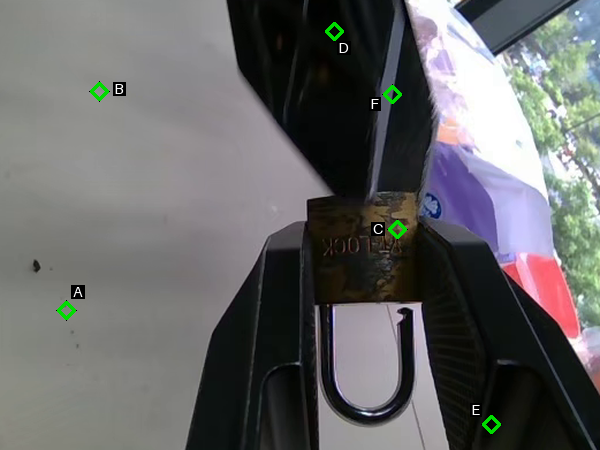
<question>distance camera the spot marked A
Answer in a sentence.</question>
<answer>I'd estimate 18.5 centimetres.</answer>
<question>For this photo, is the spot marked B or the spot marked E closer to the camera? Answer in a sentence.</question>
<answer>The spot marked E is closest.</answer>
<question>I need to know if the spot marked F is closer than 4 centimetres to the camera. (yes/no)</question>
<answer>No</answer>
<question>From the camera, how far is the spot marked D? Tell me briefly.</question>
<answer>Estimated at 8.2 centimetres.</answer>
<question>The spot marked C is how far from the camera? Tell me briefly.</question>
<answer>Roughly 9.2 centimetres from the viewpoint.</answer>
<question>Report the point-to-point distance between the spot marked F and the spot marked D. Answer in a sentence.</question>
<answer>My estimate is 1.9 centimetres.</answer>
